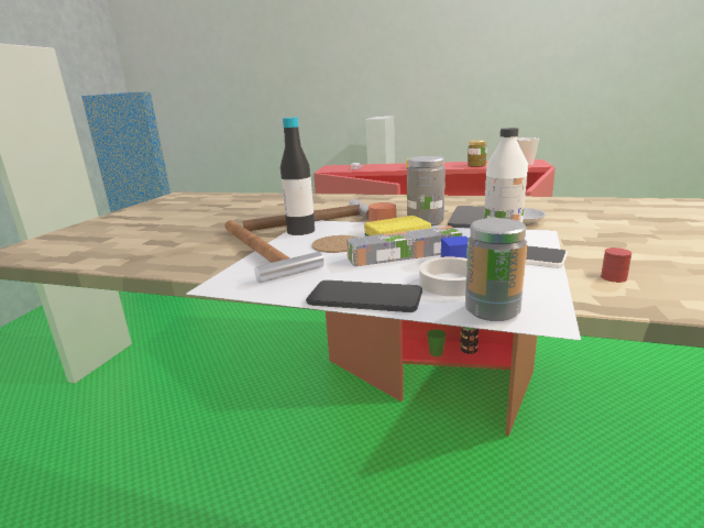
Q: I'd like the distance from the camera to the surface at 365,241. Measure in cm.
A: 74.6 cm
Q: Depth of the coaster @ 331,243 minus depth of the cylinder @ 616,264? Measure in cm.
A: 22.8 cm
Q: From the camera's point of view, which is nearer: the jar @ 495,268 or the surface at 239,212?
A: the jar @ 495,268
